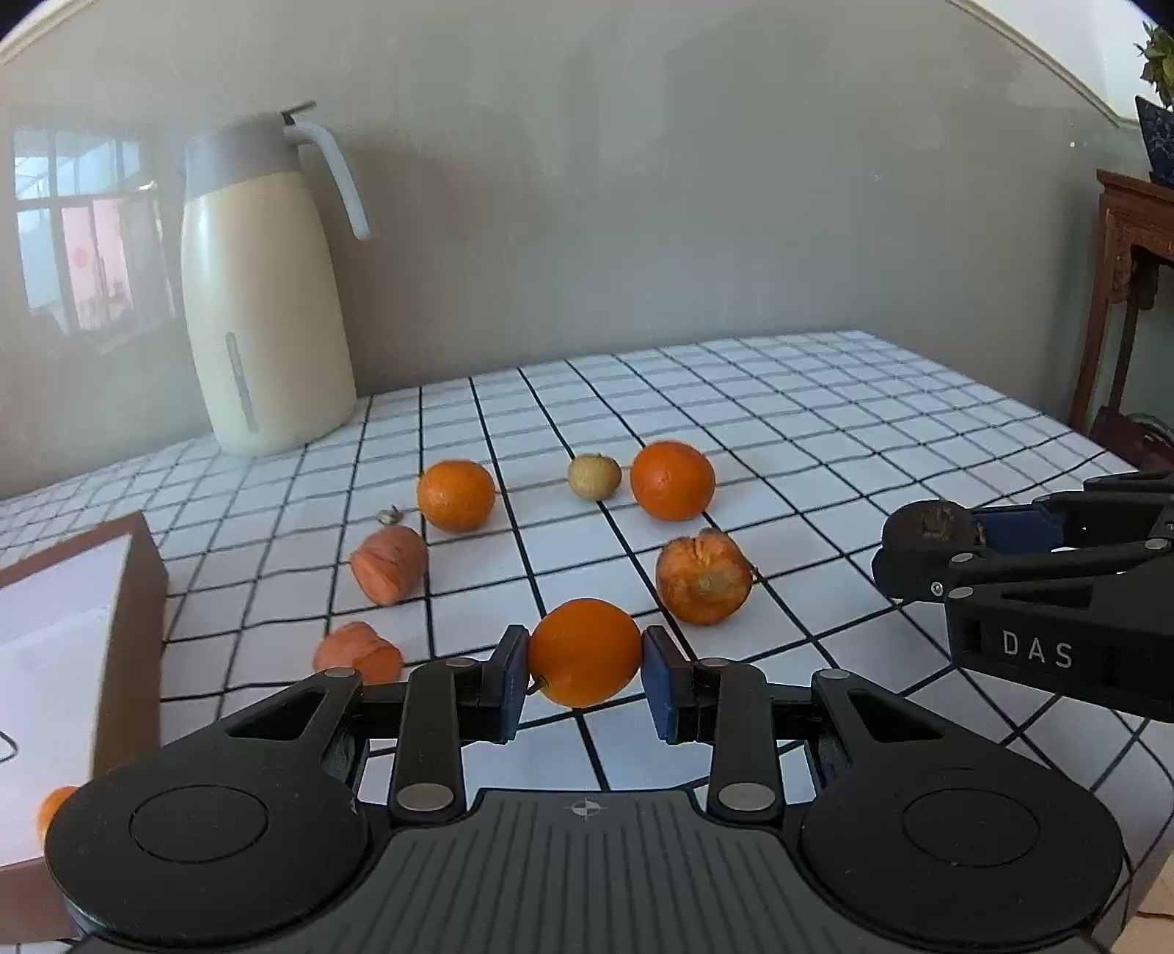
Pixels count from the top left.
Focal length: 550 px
Looking from the camera, on which side of the small pale yellowish fruit at pixel (593, 475) would you find the cream thermos jug, left or right?
a. right b. left

b

If someone looked at this image through the back of the sheet, on which side of the small pale yellowish fruit at pixel (593, 475) would they see the cream thermos jug, left or right?
a. left b. right

b

Working up from the photo's lower edge, would the large orange at pixel (674, 481) be met later than the cream thermos jug?
a. yes b. no

b

